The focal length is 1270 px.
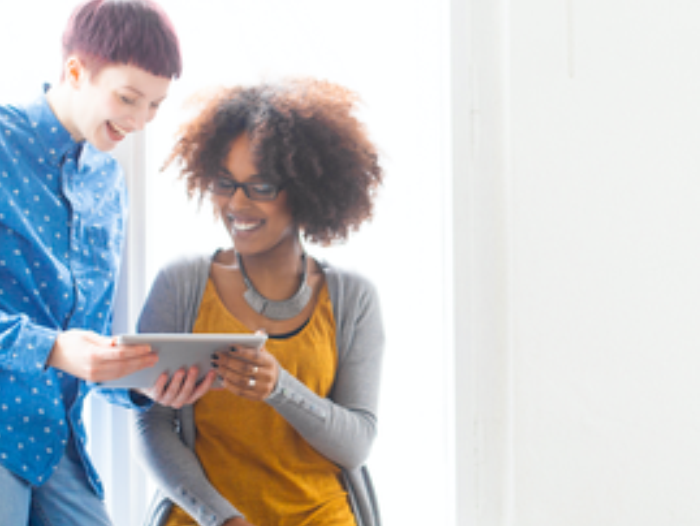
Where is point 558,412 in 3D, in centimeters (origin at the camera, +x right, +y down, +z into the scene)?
(42, 30, 254)

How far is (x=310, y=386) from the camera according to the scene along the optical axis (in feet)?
7.60

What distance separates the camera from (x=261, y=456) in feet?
7.43

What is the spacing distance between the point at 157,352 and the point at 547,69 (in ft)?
3.61

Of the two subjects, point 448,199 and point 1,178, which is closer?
point 1,178

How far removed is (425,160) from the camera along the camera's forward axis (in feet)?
8.80

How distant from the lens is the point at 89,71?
227 centimetres

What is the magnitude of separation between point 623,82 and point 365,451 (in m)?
0.97

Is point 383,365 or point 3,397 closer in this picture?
point 3,397

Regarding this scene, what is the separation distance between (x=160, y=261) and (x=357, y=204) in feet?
1.39

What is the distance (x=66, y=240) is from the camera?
7.31 feet

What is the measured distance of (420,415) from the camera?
8.59 feet

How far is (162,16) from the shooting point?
2.31m

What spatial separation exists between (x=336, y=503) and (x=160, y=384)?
409 mm

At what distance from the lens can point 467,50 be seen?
2.68m

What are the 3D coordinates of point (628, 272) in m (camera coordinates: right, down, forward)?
(0.58, 0.02, 2.60)

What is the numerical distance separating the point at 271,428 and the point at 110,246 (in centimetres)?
44

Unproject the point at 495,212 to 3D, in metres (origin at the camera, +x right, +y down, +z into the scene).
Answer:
(0.30, -0.11, 2.63)

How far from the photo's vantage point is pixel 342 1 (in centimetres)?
271

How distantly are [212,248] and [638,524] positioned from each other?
1023 mm

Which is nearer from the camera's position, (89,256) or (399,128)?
(89,256)
